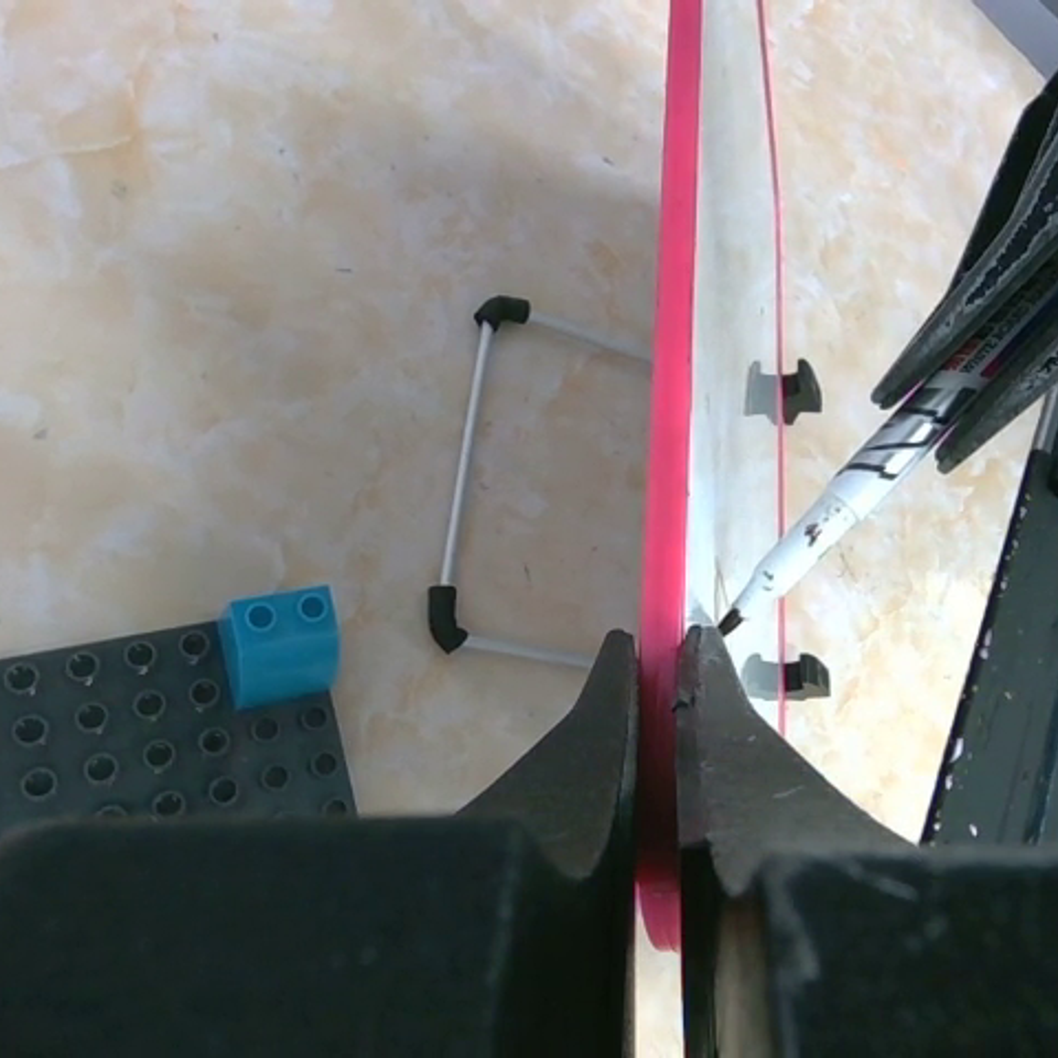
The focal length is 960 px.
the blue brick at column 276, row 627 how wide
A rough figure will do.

To grasp the blue brick at column 276, row 627, the gripper must open about 0.03 metres.

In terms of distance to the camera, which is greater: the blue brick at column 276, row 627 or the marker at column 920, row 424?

Looking at the blue brick at column 276, row 627 and the marker at column 920, row 424, the one further back is the blue brick.

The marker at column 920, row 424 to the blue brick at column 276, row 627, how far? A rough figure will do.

The vector from the marker at column 920, row 424 to the blue brick at column 276, row 627 has a length of 0.21 metres.

